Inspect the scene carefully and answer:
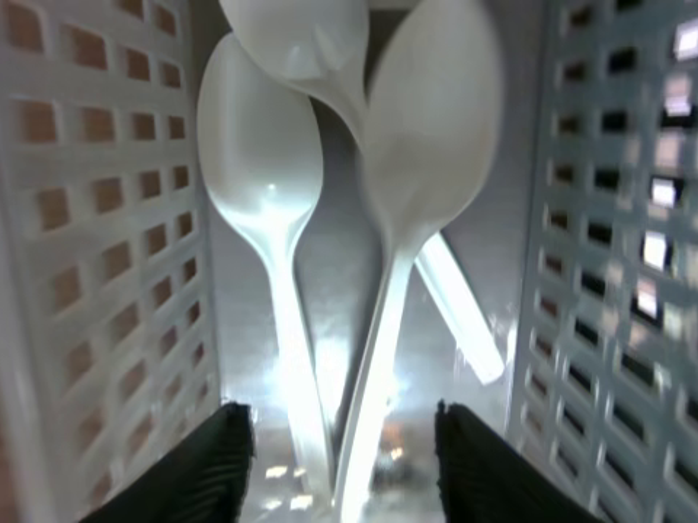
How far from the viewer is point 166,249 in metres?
0.12

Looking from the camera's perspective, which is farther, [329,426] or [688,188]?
[329,426]

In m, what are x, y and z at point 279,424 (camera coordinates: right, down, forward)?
(-0.025, 0.059, 0.171)

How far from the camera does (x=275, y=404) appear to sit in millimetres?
169

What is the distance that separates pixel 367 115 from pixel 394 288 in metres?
0.06

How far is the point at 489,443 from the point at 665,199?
0.217ft

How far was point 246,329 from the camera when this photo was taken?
0.16 m

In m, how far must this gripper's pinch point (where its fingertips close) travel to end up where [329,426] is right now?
0.08

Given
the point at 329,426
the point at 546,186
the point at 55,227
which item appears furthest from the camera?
the point at 329,426

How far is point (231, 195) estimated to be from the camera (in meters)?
0.15

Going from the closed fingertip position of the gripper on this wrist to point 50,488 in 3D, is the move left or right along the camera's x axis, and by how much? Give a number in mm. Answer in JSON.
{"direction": "left", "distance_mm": 45}

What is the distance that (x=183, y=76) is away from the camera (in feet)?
0.43

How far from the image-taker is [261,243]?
15.1 cm

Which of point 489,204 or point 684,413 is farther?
point 489,204

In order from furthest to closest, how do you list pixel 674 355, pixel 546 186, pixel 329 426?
pixel 329 426 > pixel 546 186 > pixel 674 355

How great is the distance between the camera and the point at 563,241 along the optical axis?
0.455ft

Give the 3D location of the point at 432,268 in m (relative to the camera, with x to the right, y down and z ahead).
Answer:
(0.028, 0.002, 0.157)

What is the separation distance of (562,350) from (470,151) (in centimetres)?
6.4

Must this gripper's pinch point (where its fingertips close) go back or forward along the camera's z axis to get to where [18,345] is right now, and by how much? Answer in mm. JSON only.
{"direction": "back", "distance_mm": 27}

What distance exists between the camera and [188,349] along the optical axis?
5.28 inches

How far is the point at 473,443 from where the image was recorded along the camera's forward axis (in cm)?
7.3

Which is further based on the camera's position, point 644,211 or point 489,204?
point 489,204

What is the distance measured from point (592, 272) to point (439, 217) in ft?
0.15

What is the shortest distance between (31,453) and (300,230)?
0.315 ft

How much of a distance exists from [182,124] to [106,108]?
0.130ft

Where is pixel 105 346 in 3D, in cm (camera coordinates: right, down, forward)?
(-4.8, 1.7, 9.1)

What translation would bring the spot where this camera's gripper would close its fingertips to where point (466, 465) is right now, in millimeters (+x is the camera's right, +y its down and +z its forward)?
(21, -2, -22)
